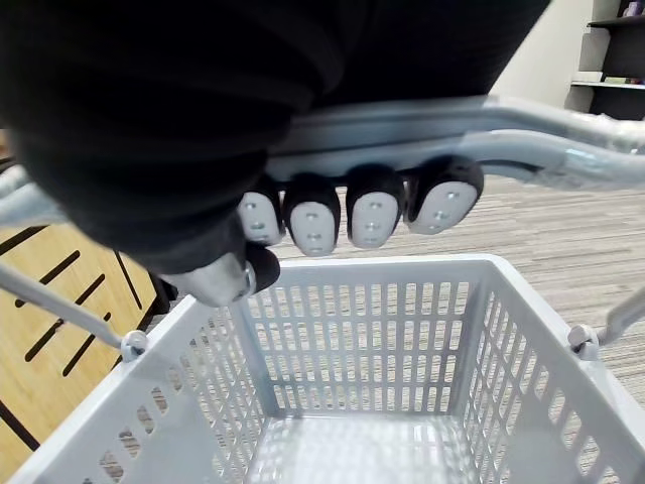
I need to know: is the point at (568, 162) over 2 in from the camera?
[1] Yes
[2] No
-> [1] Yes
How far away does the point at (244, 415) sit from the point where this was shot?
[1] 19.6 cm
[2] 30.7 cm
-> [2] 30.7 cm
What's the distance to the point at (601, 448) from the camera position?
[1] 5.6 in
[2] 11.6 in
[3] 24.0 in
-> [1] 5.6 in
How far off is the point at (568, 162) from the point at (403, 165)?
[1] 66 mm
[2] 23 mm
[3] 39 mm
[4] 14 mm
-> [3] 39 mm
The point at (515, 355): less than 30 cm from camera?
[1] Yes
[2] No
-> [1] Yes
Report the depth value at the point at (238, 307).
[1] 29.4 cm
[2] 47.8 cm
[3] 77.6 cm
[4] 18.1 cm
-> [1] 29.4 cm
